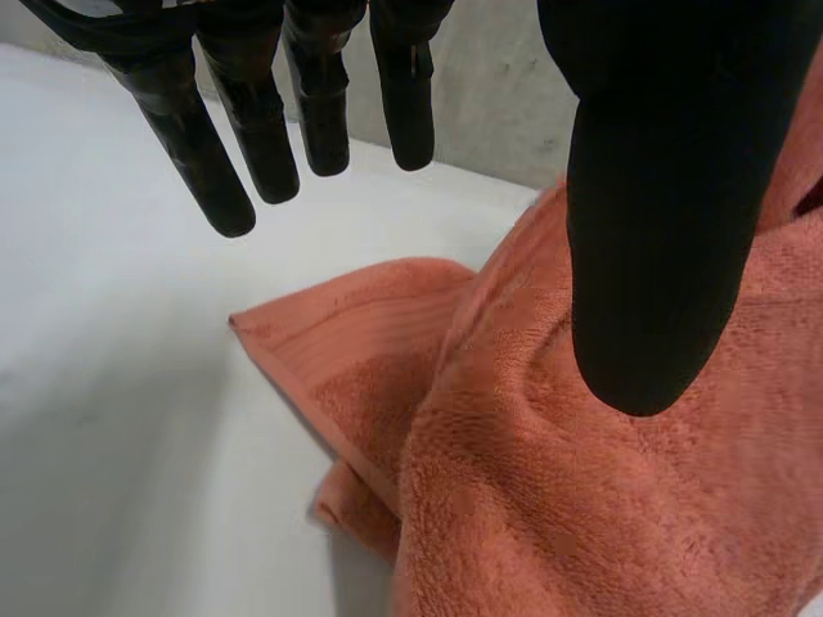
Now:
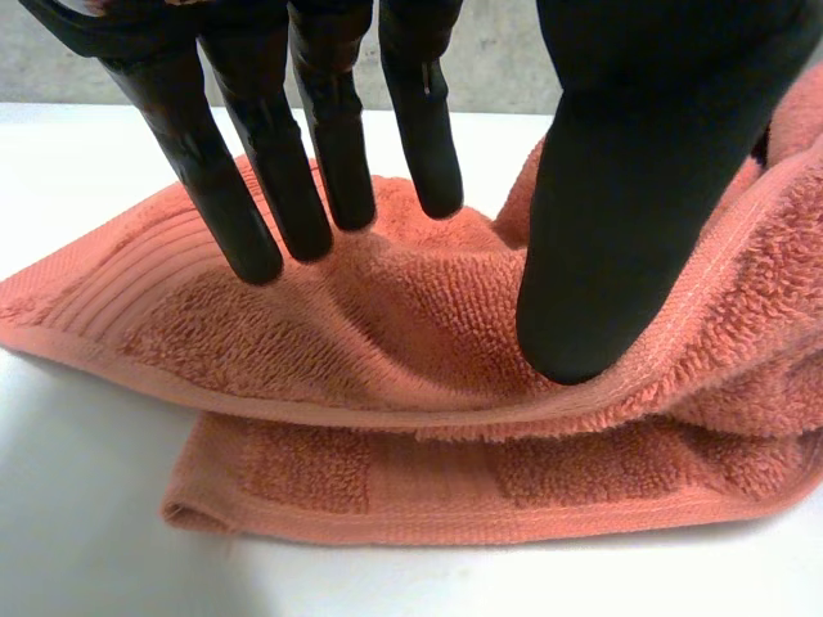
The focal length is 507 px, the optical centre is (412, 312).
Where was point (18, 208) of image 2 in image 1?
[264, 238]
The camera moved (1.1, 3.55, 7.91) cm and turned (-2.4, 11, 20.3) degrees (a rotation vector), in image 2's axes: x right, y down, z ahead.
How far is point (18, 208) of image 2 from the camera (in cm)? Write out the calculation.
Match in image 1: (264, 238)
Lens distortion: small
Corrected for the turn = (264, 238) rotated by (2.4, -11, -20.3) degrees = (129, 289)
Parallax in x = 129 - 18 = 111 px
Pixels from centre = 129 - 412 = -283 px
Depth = (focal length × move right - pixels from centre × move ahead) / parallax = (507 × 1.1 - (-283) × 7.91) / 111 = (557.7 - (-2238.53)) / 111 = 2796.23 / 111 = 25.2 cm
